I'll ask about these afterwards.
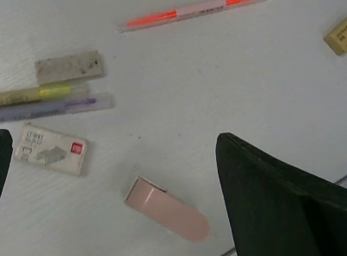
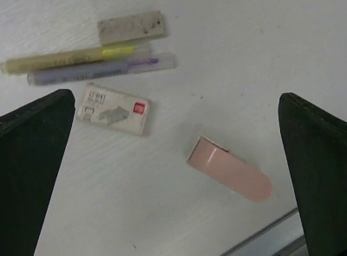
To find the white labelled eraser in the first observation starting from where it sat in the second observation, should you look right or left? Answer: left
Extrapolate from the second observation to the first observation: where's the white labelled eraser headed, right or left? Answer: left
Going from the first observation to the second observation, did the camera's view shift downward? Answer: yes
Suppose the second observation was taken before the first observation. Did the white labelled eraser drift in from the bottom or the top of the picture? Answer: the top
